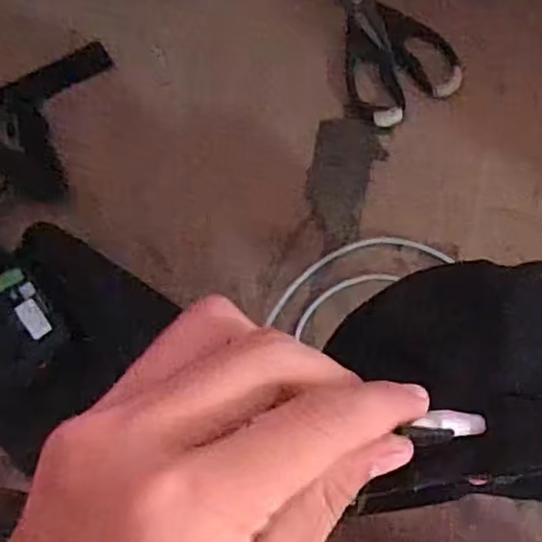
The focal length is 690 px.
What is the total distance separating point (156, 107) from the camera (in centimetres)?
67.6

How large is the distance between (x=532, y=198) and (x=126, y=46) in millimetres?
404

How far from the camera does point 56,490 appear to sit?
0.166 m

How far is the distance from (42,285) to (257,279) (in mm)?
169

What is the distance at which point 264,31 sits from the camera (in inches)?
27.17

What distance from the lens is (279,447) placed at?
0.558ft

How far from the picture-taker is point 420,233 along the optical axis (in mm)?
587

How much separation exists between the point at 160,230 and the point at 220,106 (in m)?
0.131

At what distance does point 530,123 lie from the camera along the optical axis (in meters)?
0.594

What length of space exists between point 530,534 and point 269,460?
1.403 feet

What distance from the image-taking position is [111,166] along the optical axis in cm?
66.4

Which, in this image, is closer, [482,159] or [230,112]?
[482,159]

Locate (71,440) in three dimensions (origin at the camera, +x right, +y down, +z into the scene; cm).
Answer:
(-4.4, 4.0, 17.0)

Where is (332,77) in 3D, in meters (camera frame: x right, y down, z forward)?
(0.060, -0.176, 0.645)

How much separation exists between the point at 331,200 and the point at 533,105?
0.202 metres

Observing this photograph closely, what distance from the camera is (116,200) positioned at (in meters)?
0.652

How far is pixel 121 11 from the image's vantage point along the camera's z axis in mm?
722

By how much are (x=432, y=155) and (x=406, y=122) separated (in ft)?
0.127

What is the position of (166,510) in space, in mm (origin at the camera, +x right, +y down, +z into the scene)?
(-22, 52, 153)
